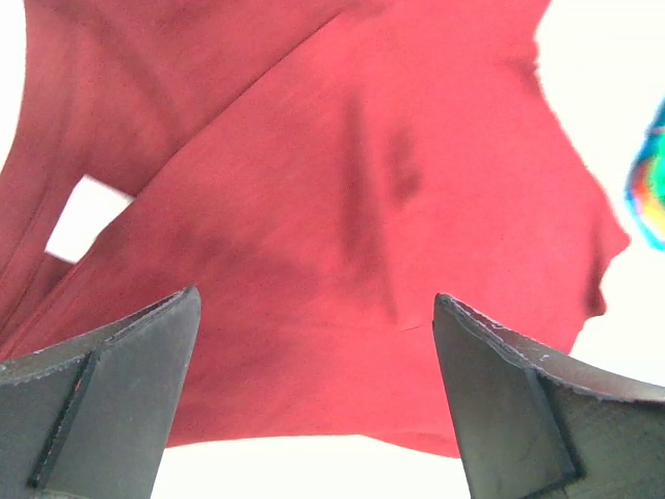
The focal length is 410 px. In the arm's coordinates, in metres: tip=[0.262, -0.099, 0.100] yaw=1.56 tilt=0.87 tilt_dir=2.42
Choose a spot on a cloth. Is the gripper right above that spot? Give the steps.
Cloth: pixel (334, 161)
Where the gripper would land: (220, 249)
Gap right in the picture ≈ 0.072 m
Gap up in the picture ≈ 0.045 m
Picture right, in the arm's axes = (cos(yaw), sin(yaw)) = (cos(1.56), sin(1.56)) = (0.011, 1.000)
Picture up, in the arm's axes = (-sin(yaw), cos(yaw)) = (-1.000, 0.011)
Move = gap right × picture right + gap up × picture up = 0.072 × (0.011, 1.000) + 0.045 × (-1.000, 0.011) = (-0.044, 0.072) m
Target = tip + move = (0.262, -0.099) + (-0.044, 0.072) = (0.218, -0.027) m
Length of the move = √((-0.044)² + 0.072²) = 0.084 m
Lined up (within 0.02 m)? 0.084 ≥ 0.02, so no
